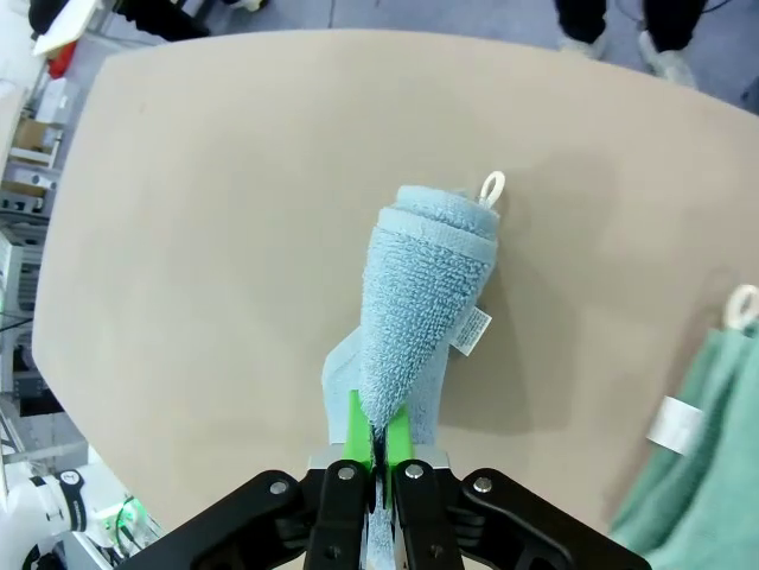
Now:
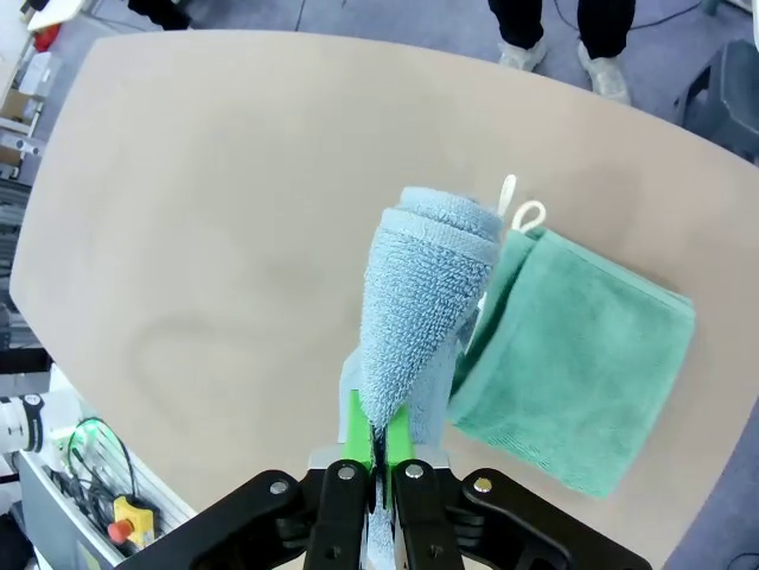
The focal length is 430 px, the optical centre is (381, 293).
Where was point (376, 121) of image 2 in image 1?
[520, 159]
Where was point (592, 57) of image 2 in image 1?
[659, 50]
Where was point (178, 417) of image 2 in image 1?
hidden
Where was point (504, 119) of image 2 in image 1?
[696, 161]
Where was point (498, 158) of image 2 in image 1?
[695, 218]
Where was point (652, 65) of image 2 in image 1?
[715, 56]
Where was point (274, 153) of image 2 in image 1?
[367, 204]
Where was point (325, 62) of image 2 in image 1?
[426, 70]
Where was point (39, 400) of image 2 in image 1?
[78, 478]
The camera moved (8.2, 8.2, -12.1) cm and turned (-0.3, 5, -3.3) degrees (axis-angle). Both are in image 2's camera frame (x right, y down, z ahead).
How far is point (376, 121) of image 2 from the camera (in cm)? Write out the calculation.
Match in image 1: (520, 159)
Lens distortion: too large to triangulate
Depth: about 40.6 cm
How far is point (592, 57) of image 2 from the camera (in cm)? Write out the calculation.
Match in image 1: (659, 50)
Lens distortion: too large to triangulate
Depth: about 104.0 cm
